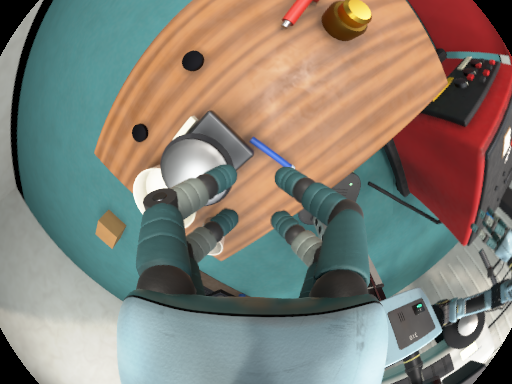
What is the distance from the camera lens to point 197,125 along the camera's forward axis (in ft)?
1.105

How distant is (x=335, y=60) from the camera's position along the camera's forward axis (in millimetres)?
278

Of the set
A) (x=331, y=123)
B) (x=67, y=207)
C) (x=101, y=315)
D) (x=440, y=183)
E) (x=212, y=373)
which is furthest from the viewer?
(x=101, y=315)

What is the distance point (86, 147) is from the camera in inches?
45.77

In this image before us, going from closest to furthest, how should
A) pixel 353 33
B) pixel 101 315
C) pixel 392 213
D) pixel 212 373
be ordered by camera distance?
pixel 212 373, pixel 353 33, pixel 392 213, pixel 101 315

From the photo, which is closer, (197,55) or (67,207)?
(197,55)

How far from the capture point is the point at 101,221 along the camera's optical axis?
1.380 m

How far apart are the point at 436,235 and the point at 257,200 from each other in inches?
132.88

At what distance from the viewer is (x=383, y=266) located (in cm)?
199.2

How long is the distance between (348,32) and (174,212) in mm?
409

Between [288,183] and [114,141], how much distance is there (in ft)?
1.716

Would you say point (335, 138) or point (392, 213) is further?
point (392, 213)

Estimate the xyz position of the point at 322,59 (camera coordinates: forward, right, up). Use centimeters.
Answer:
(28.1, 14.3, 28.5)

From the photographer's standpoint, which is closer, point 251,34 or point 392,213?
point 251,34

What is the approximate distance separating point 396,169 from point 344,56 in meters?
1.224

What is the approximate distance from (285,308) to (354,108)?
0.433 metres

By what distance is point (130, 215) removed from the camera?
5.133 feet

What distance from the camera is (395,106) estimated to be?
0.312 meters

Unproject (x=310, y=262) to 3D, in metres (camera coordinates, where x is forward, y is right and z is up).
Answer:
(0.098, 0.034, -0.043)

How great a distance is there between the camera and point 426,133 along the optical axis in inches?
20.86

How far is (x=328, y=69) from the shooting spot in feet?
0.955

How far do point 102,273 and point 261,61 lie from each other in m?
4.523

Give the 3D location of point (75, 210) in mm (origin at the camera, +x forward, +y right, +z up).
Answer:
(1604, -2712, -278)
